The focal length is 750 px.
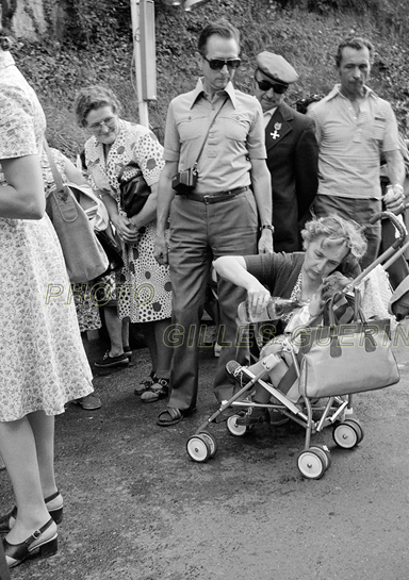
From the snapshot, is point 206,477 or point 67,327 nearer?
point 67,327

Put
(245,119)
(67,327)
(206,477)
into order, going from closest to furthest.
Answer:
(67,327) → (206,477) → (245,119)

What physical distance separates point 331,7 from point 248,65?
4.04 meters

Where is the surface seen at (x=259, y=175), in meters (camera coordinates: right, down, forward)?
(0.33, -0.70, 4.57)

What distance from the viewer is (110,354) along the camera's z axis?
19.0 ft

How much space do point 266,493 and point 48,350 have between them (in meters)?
1.32

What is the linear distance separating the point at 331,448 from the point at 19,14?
10.4 meters

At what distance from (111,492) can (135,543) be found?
0.53 metres

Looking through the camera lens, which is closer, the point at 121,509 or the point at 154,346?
the point at 121,509

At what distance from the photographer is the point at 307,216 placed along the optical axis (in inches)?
209

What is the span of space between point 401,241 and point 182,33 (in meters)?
11.9

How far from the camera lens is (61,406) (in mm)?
2937

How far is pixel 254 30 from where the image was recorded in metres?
15.5

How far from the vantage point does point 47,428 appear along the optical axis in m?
3.06

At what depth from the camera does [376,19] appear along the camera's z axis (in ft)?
58.7

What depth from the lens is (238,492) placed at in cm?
359

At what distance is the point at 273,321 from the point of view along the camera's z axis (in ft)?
15.4

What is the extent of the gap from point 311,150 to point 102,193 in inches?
55.7

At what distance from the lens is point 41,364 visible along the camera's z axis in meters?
2.92

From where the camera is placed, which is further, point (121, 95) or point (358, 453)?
point (121, 95)

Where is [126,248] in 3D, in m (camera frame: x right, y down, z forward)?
(-0.53, -0.28, 5.08)

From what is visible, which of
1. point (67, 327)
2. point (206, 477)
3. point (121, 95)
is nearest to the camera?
point (67, 327)

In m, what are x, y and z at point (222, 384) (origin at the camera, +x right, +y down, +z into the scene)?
(0.11, 0.58, 4.60)
